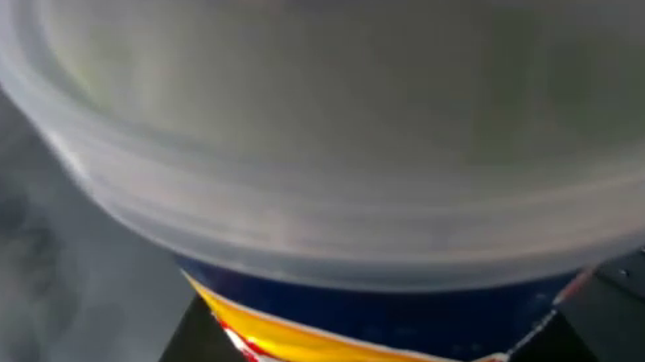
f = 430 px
Compare the depth of point (636, 293) and point (28, 185); which is closer to the camera?
(A) point (636, 293) (B) point (28, 185)
Answer: (A) point (636, 293)
How far from the camera would you say point (60, 278) is?
(A) 13.5 cm (B) 132.4 cm (C) 28.9 cm (D) 61.9 cm
Answer: (C) 28.9 cm
In this picture, how far from the camera is point (123, 293)?
(A) 27.6 cm (B) 14.2 cm (C) 7.3 cm
Answer: (A) 27.6 cm
As seen in the photo, which lies farther from the camera: point (53, 296) or point (5, 172)?
(A) point (5, 172) (B) point (53, 296)
Answer: (A) point (5, 172)
Point (123, 293) is how far from point (607, 337)?
(A) 28.5 cm (B) 66.8 cm (C) 18.6 cm (D) 43.6 cm
Answer: (A) 28.5 cm
